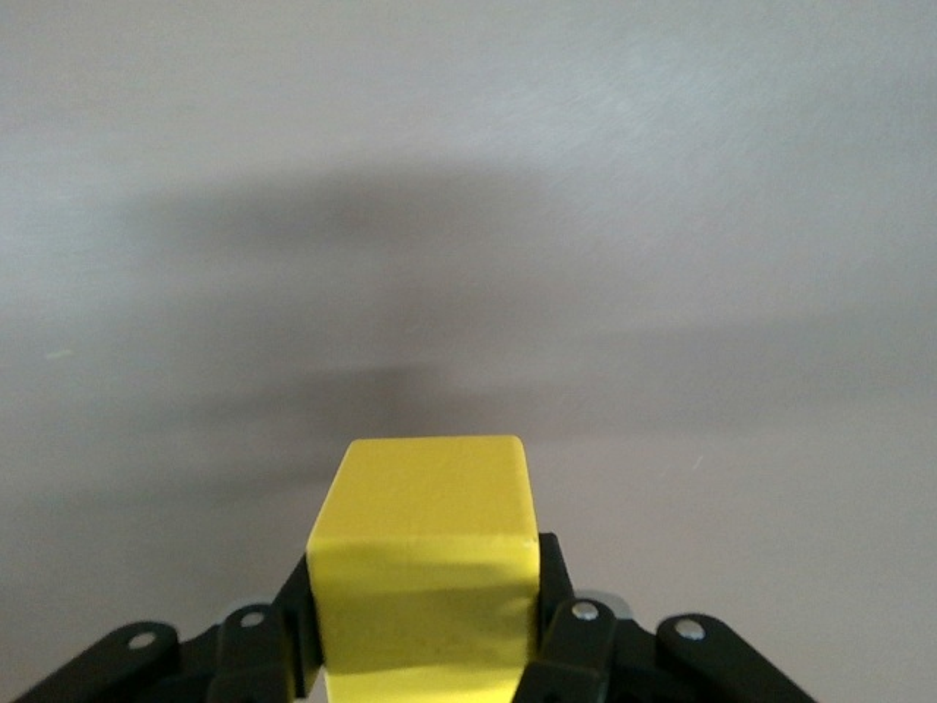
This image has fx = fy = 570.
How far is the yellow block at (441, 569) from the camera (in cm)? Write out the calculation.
Real span ≈ 4.9 cm
Edge pixels: (309, 569), (538, 569)
Span in the image = 538 − 309 = 229 px
Depth = focal length × real span ÷ span in the image = 570 × 4.9 ÷ 229 = 12.2 cm
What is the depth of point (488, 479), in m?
0.138
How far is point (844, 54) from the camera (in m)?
0.220
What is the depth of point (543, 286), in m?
0.251
